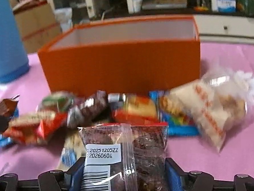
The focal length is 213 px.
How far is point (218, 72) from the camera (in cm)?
27.8
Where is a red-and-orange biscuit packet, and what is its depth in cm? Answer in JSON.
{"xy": [35, 128], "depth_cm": 29.1}
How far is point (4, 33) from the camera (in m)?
0.484
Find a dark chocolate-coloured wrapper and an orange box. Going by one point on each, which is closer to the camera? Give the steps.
Dark chocolate-coloured wrapper: pixel (90, 108), depth ≈ 28.4 cm
Orange box: pixel (123, 59), depth ≈ 32.8 cm
Compare the depths: 28.4 < 32.8
Closer: dark chocolate-coloured wrapper
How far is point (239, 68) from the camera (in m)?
0.409
